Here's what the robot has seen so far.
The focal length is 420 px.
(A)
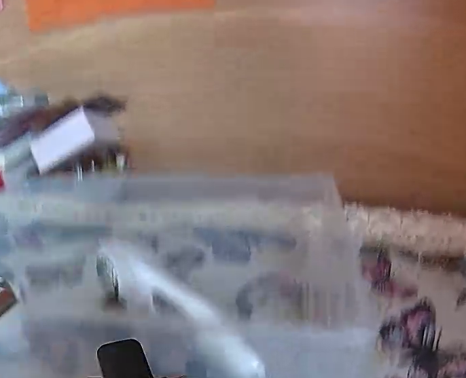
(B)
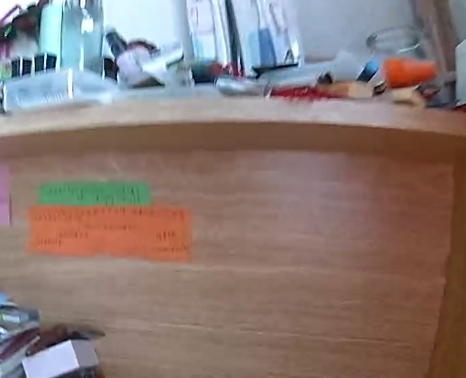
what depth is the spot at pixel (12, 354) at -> 40.2 cm
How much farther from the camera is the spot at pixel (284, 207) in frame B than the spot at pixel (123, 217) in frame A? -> 8.7 cm
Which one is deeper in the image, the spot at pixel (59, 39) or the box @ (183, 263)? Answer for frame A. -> the spot at pixel (59, 39)
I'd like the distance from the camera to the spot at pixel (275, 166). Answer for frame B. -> 47.2 cm
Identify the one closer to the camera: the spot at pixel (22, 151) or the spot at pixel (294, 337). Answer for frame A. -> the spot at pixel (294, 337)
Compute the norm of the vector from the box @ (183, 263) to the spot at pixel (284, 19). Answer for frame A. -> 25.3 cm
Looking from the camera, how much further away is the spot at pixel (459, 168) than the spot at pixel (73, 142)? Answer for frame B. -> 8.7 cm
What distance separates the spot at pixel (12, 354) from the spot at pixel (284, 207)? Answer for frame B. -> 35.6 cm
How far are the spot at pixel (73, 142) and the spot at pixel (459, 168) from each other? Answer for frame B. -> 41.6 cm
